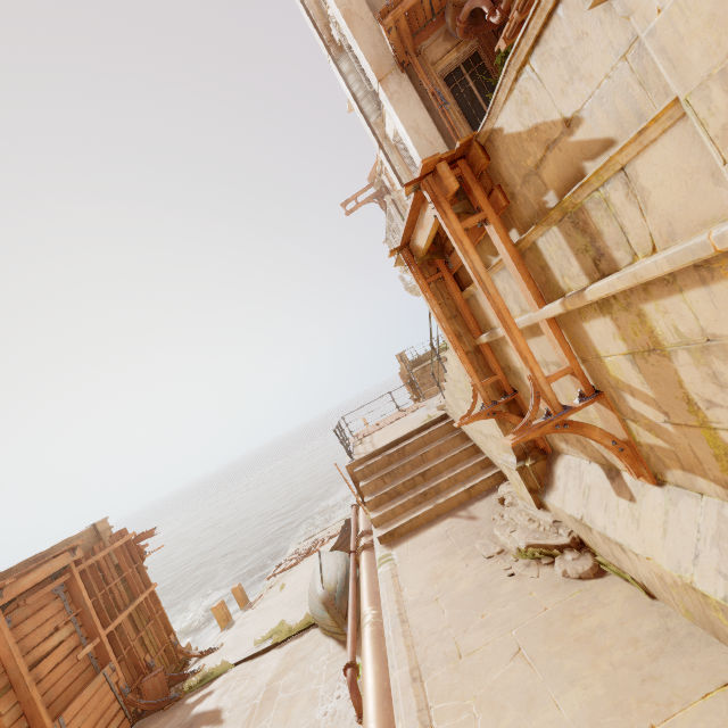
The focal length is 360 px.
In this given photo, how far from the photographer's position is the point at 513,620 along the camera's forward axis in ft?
13.0

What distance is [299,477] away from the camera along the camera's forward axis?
64.9m

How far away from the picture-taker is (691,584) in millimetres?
2805

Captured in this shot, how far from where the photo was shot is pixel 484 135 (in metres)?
3.23

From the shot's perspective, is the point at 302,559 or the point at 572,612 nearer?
the point at 572,612

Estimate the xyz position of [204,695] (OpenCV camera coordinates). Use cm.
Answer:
(-387, 803, 882)

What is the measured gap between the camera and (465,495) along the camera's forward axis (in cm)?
743

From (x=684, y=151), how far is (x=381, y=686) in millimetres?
6443

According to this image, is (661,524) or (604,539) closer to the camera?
(661,524)

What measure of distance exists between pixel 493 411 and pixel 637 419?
6.84 feet

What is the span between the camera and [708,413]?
2434mm

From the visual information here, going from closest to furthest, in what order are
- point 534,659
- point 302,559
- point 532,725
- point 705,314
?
point 705,314 < point 532,725 < point 534,659 < point 302,559

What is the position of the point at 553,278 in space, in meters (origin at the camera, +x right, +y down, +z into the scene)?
(1.68, -0.76, 3.24)

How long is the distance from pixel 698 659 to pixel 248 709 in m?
8.46

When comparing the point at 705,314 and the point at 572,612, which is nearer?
the point at 705,314

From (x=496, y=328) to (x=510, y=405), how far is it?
1.34 meters

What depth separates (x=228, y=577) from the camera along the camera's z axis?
30484 millimetres

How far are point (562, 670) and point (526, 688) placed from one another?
36cm

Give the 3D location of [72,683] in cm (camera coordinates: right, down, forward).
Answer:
(-704, 770, 878)

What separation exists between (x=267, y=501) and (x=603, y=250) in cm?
6158

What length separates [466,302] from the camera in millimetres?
5273

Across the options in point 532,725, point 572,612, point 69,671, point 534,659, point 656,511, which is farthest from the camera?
point 69,671

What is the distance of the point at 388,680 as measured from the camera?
16.7 ft
